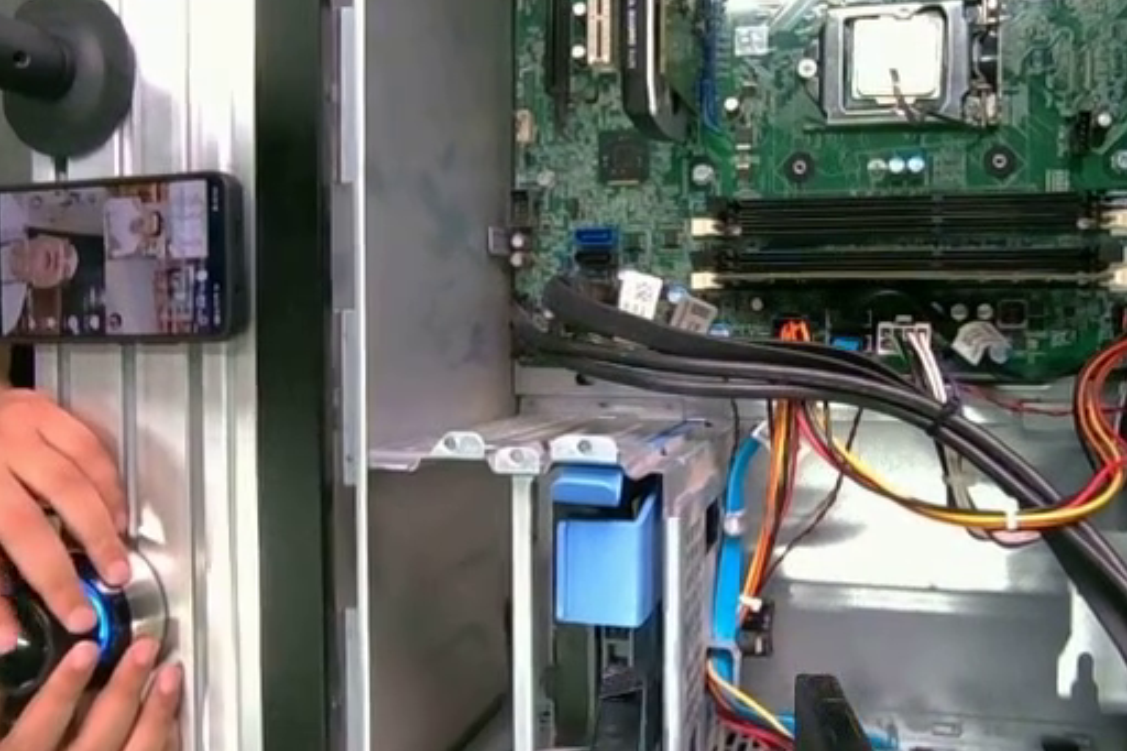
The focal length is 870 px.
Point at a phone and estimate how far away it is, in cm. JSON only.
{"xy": [119, 260], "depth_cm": 42.2}
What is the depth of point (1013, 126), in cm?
32.7
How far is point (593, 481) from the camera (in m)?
0.214
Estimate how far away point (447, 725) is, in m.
0.312
